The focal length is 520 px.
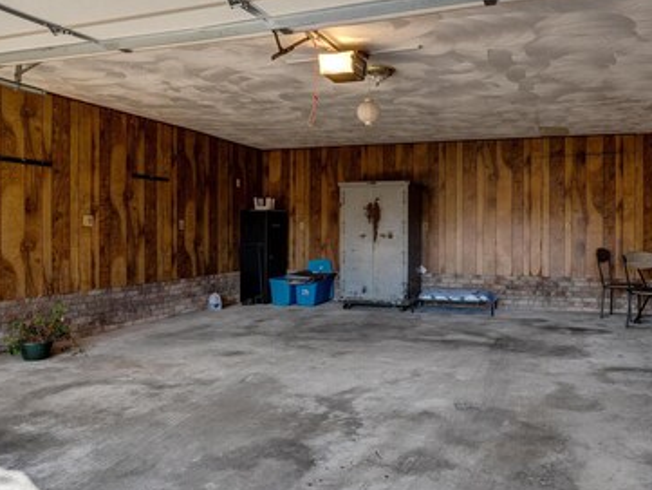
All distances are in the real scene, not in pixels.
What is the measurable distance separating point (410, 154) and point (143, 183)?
3935mm

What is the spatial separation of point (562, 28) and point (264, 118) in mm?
4043

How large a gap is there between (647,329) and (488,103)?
325 cm

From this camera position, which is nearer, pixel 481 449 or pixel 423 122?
pixel 481 449

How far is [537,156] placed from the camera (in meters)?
7.42

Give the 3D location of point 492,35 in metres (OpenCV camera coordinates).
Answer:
(1.20, -1.49, 3.59)

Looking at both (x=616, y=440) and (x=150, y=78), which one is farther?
(x=150, y=78)

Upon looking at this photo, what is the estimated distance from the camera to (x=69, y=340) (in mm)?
5701

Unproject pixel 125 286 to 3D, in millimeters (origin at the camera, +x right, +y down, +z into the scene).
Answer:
(-2342, 500, 6621)

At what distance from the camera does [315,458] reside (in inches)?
104

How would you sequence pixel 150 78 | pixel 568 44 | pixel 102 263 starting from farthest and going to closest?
pixel 102 263
pixel 150 78
pixel 568 44

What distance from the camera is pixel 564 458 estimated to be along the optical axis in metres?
2.49

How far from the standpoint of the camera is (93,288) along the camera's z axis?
6.22 metres

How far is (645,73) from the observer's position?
14.0ft

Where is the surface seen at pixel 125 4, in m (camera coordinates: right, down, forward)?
(-1.16, -1.43, 3.31)

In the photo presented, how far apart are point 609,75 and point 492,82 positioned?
1041 mm

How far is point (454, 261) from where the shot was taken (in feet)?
26.2

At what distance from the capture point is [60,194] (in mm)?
5897

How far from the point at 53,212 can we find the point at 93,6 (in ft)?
10.0

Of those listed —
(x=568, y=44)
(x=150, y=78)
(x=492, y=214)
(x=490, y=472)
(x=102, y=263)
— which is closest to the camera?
(x=490, y=472)

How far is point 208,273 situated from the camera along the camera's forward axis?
796 cm

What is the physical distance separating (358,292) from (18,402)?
186 inches

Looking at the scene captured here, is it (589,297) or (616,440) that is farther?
(589,297)
